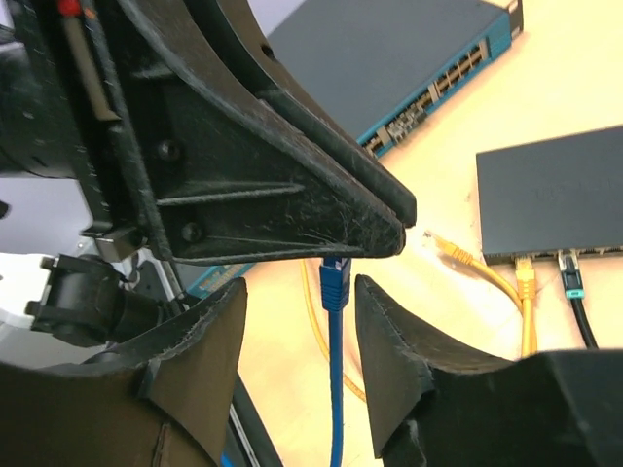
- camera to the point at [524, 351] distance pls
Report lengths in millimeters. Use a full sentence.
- Measured from the camera, the point at [524, 351] is 279 mm away.
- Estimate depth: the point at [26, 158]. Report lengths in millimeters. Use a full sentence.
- From where the picture was taken, the point at [26, 158] is about 150 mm away.
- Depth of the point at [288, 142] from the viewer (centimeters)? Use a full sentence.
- Looking through the camera, the point at [288, 142] is about 11.0 cm away.
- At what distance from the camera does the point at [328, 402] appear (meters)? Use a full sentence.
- The point at [328, 402] sits 0.341 m from the camera.
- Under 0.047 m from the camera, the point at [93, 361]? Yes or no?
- No.
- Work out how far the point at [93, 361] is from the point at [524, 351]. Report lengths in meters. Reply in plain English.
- Straight-line distance, the point at [93, 361] to the point at [524, 351]: 0.291 m.
